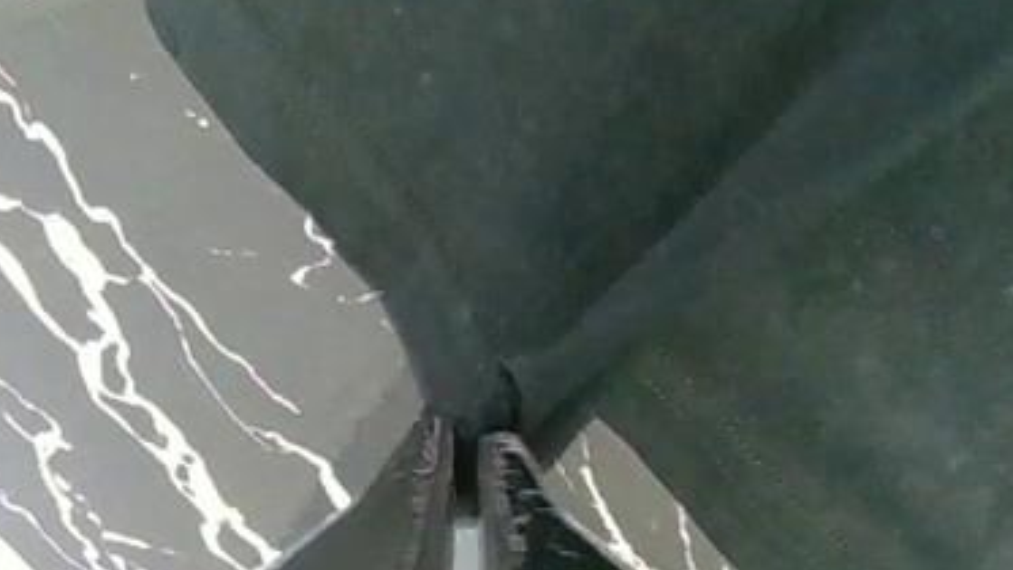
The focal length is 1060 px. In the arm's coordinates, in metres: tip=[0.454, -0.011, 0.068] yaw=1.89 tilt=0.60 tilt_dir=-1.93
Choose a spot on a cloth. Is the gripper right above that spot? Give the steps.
Cloth: at (484, 403)
Spot straight below the gripper: (611, 305)
Gap right in the image ≈ -0.019 m
Gap up in the image ≈ -0.020 m
Image right, in the arm's axes = (cos(yaw), sin(yaw)) = (cos(1.89), sin(1.89)) = (-0.314, 0.949)
Image up, in the arm's axes = (-sin(yaw), cos(yaw)) = (-0.949, -0.314)
Move = gap right × image right + gap up × image up = -0.019 × (-0.314, 0.949) + (-0.020) × (-0.949, -0.314) = (0.025, -0.012) m
Target = tip + move = (0.454, -0.011) + (0.025, -0.012) = (0.479, -0.023) m
Distance to move = √(0.025² + (-0.012)²) = 0.028 m
Lined up (within 0.02 m)? 0.028 ≥ 0.02, so no
